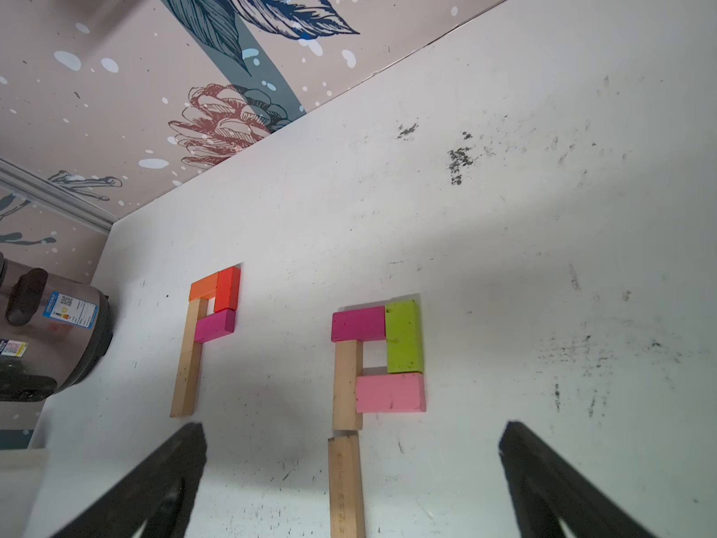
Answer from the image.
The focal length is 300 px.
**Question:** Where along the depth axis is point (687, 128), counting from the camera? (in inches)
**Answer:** That's 9.8 in.

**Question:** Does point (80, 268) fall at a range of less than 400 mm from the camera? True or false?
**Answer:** false

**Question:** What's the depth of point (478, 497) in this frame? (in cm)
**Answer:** Maybe 22.3 cm.

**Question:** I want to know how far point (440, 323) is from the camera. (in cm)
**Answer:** 28.2 cm, roughly.

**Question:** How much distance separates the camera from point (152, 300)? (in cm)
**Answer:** Looks like 53.3 cm.

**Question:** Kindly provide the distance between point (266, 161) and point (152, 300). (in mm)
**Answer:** Roughly 309 mm.

